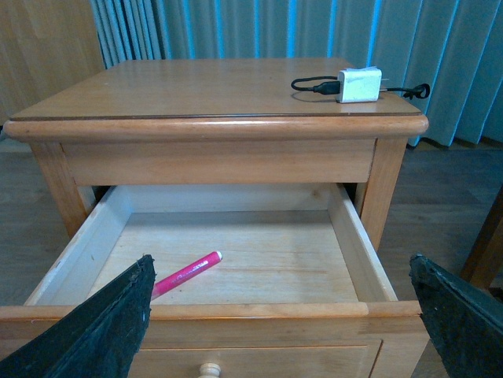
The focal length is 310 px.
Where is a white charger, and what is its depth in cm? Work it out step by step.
Position in the image: (360, 84)
Opposite edges: (358, 69), (359, 101)
Size in the image = √((359 - 358)² + (101 - 69)²) = 32 px
Real size ≈ 3.9 cm
Distance = focal length × real size / size in the image = 310 × 3.9 / 32 = 37.8 cm
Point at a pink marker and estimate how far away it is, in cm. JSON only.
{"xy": [198, 267], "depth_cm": 41.5}
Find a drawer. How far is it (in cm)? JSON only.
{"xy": [299, 295], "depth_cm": 38.4}
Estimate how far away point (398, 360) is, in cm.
27.4
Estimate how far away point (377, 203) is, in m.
0.423
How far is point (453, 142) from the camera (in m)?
1.714
